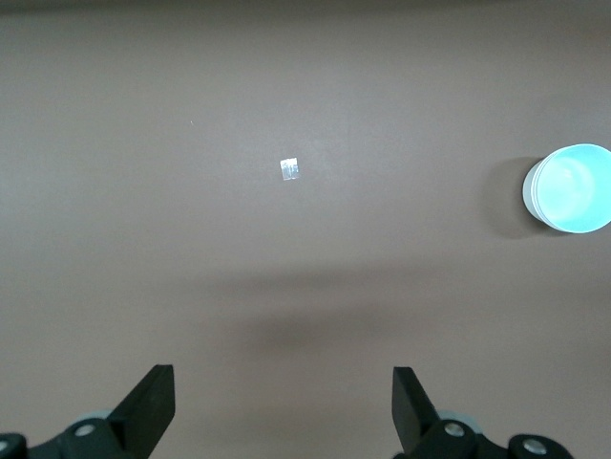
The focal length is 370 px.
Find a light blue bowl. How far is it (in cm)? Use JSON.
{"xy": [567, 185], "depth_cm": 53.8}
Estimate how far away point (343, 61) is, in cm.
54.0
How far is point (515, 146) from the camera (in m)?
0.54
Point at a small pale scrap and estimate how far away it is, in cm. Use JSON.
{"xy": [289, 166], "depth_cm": 55.3}
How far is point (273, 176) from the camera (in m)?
0.55
